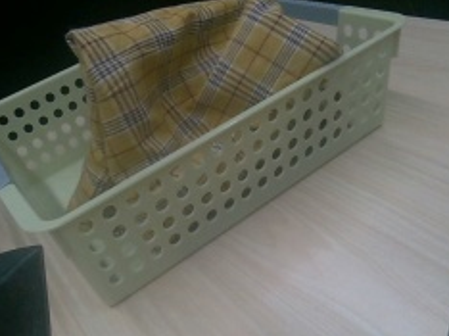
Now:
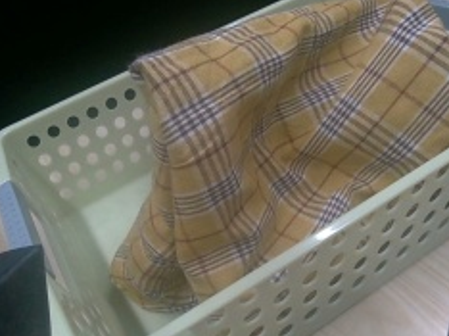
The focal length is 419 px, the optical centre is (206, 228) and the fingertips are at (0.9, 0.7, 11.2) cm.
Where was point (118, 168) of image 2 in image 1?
[73, 144]
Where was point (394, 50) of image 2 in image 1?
[249, 26]
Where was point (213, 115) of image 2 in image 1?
[123, 65]
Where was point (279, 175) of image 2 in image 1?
[182, 119]
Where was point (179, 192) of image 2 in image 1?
[104, 119]
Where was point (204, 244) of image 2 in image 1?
[125, 159]
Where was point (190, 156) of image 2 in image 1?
[108, 91]
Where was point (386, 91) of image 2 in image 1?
[247, 53]
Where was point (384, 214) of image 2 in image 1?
[250, 133]
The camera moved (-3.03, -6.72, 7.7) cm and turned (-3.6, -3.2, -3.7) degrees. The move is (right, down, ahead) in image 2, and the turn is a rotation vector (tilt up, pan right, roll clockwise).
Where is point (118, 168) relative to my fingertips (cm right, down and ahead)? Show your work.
In image 1: (73, 144)
Lens distortion: small
Corrected for the turn = (73, 144) rotated by (3.6, 3.2, 3.7) degrees = (103, 110)
Parallax in y = 110 - 168 = -58 px
Pixels from centre = 110 - 228 = -118 px
Depth = (focal length * move down - pixels from centre * move ahead) / parallax = (419 * (-6.72) - (-118) * 7.7) / (-58) = (-2815.68 - (-908.6)) / (-58) = -1907.08 / (-58) = 32.9 cm
Right of the camera = (x - centre x) * depth / focal length = (118 - 206) * 32.9 / 419 = -6.9 cm
Down from the camera = (y - centre y) * depth / focal length = (168 - 228) * 32.9 / 419 = -4.7 cm
From the fingertips = (right, down, depth) - fingertips = (-6.9, -4.7, 32.9) - (0.9, 0.7, 11.2) = (-7.8, -5.4, 21.7) cm
Would the fingertips close on that exact spot? no
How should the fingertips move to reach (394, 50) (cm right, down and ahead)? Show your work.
In image 1: (249, 26)
Lens distortion: small
Corrected for the turn = (249, 26) rotated by (3.6, 3.2, 3.7) degrees = (289, -5)
Parallax in x = 289 - 394 = -105 px
Pixels from centre = 289 - 206 = 83 px
Depth = (focal length * move right - pixels from centre * move ahead) / parallax = (419 * (-3.03) - 83 * 7.7) / (-105) = (-1269.57 - 639.1) / (-105) = -1908.67 / (-105) = 18.2 cm
Right of the camera = (x - centre x) * depth / focal length = (394 - 206) * 18.2 / 419 = 8.2 cm
Down from the camera = (y - centre y) * depth / focal length = (50 - 228) * 18.2 / 419 = -7.7 cm
From the fingertips = (right, down, depth) - fingertips = (8.2, -7.7, 18.2) - (0.9, 0.7, 11.2) = (7.3, -8.4, 7.0) cm
Would the fingertips close on that exact spot? no
